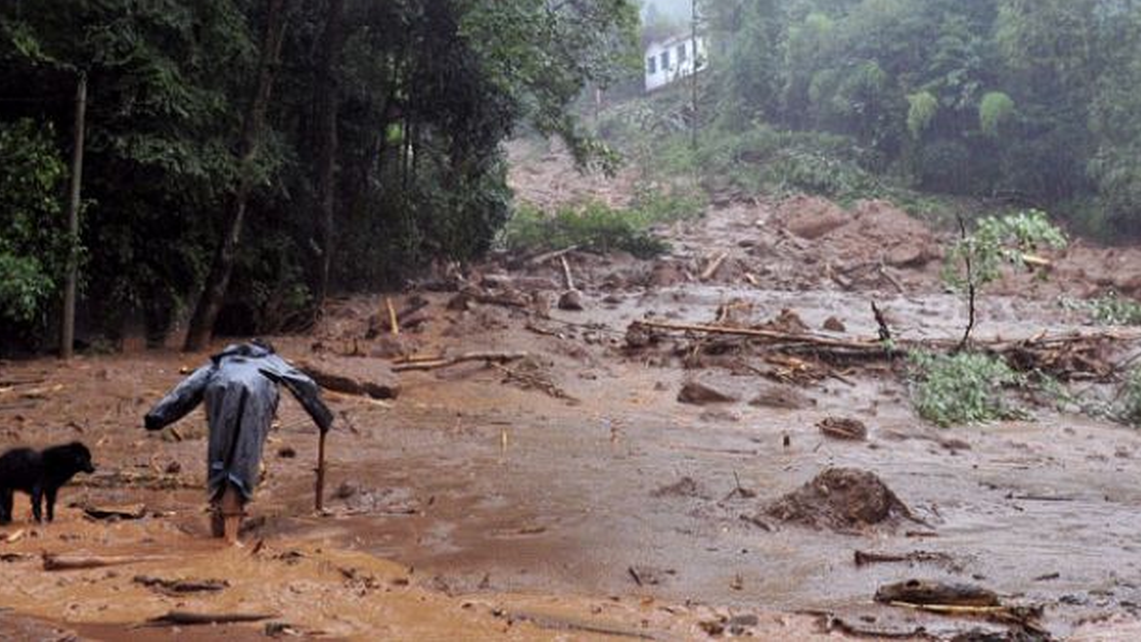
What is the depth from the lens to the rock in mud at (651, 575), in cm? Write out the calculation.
Edge pixels: (627, 573), (676, 574)
True size parallel to the image plane ≈ 28.0 cm
Apparent size = sqrt((676 - 627)^2 + (574 - 573)^2) = 49 px
Focal length ≈ 1020 px
Depth = focal length * true size / apparent size = 1020 * 28.0 / 49 = 582.9 cm
